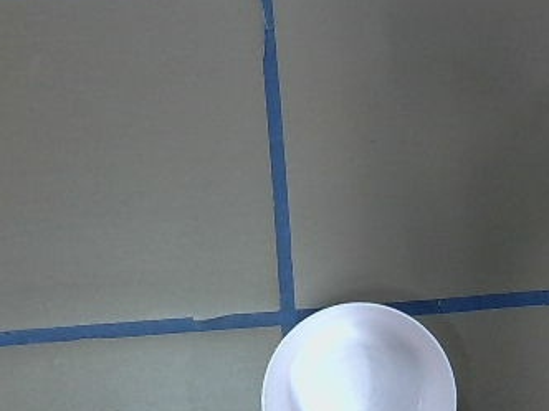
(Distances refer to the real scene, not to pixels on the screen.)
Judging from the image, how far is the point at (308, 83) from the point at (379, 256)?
Around 13 centimeters, point to point.

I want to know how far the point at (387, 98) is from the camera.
About 52 centimeters from the camera.

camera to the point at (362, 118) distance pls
I'd say 52 centimeters.

